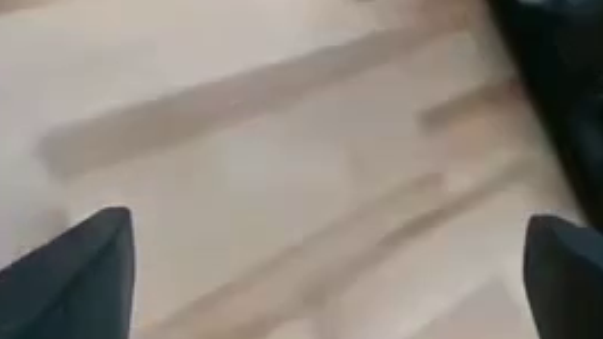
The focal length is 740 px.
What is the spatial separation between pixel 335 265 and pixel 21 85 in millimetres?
138

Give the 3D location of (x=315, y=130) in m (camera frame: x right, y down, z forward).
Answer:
(0.005, -0.017, 0.308)

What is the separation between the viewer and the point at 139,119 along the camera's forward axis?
0.836 feet

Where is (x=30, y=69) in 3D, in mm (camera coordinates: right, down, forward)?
(-88, -33, 234)

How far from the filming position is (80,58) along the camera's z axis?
0.807ft

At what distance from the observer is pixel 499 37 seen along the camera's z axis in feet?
1.387

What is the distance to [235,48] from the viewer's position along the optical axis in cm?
29.2

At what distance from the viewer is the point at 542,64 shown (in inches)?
16.32

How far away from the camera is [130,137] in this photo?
25.1cm

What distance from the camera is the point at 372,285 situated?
306 mm

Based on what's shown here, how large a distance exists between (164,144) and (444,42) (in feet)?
0.613

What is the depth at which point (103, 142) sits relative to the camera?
0.244 m

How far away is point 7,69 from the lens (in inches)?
8.99

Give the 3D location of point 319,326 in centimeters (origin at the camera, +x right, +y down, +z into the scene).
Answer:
(0.6, 5.9, 28.3)

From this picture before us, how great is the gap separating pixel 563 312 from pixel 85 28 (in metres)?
0.200

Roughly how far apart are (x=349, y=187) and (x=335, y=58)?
0.196 feet

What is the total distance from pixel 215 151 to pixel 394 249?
3.75 inches
